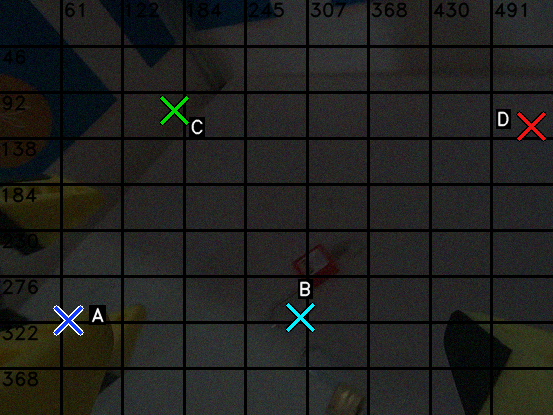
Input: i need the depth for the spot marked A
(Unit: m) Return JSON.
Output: {"answer_m": 0.083}
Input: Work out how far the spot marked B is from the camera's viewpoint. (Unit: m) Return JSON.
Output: {"answer_m": 0.396}
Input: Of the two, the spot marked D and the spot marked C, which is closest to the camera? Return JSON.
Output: {"answer": "spot marked D"}
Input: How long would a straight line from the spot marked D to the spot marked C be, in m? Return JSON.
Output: {"answer_m": 0.723}
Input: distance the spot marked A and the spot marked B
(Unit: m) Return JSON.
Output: {"answer_m": 0.339}
